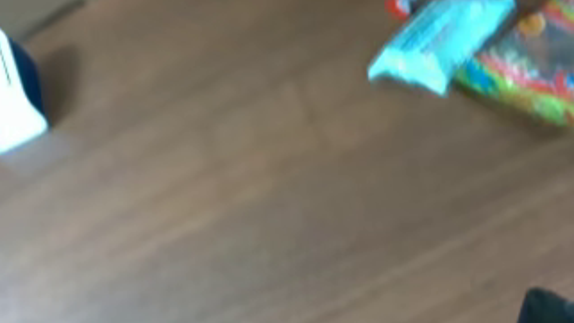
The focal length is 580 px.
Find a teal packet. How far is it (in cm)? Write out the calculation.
Position in the image: (462, 16)
Edge pixels: (415, 15), (467, 58)
Span in pixels = √((467 - 415)² + (58 - 15)²) = 67 px
Physical span ≈ 6.4 cm
Depth = focal length · physical span / span in pixels = 580 · 6.4 / 67 = 55.4 cm
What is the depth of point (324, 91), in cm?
58.1
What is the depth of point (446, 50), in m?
0.510
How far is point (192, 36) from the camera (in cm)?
68.7
